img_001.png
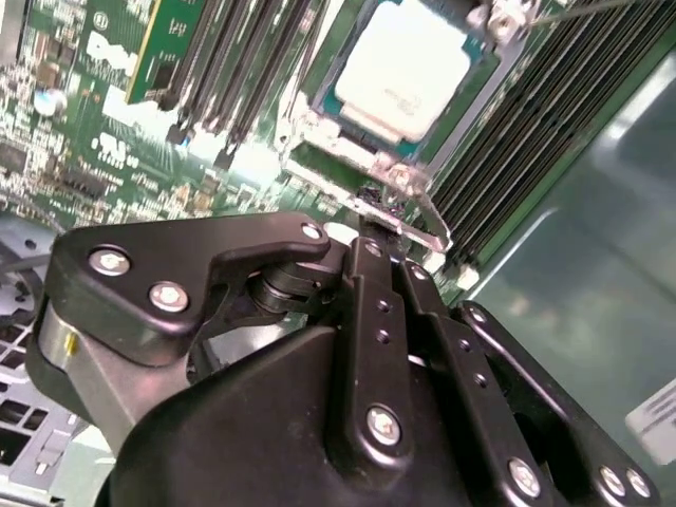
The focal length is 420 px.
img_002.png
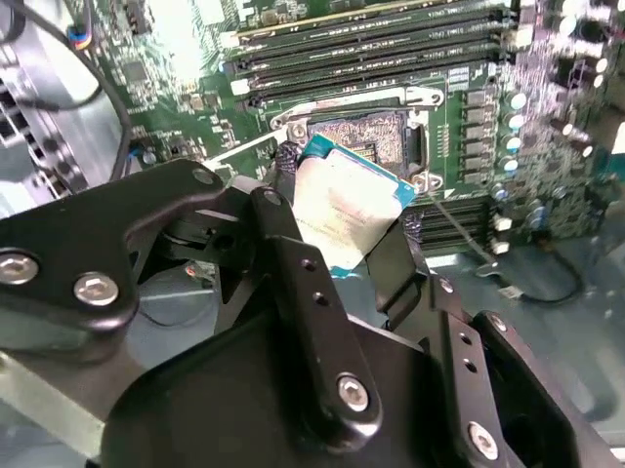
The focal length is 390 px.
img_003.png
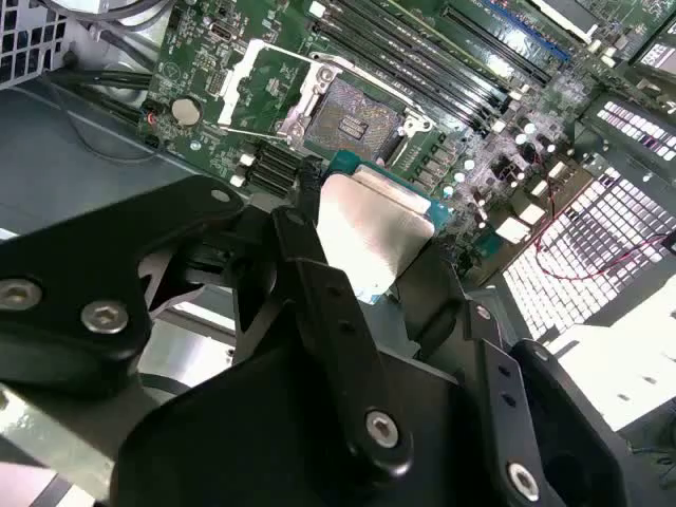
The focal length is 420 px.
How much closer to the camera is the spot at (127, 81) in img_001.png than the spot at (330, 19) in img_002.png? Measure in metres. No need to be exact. 0.03 meters.
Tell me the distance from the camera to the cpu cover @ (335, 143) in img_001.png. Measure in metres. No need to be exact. 0.18 meters.
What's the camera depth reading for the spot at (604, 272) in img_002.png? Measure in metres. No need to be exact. 0.23 meters.
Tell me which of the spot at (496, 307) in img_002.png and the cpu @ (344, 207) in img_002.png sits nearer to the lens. The cpu @ (344, 207) in img_002.png.
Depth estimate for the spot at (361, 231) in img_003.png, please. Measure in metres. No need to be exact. 0.15 meters.
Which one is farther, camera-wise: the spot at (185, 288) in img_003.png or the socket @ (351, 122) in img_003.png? The socket @ (351, 122) in img_003.png.
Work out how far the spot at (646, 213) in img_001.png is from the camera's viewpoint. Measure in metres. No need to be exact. 0.15 meters.
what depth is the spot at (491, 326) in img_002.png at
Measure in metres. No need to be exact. 0.11 meters.
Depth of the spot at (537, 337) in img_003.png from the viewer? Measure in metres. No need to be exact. 0.28 meters.
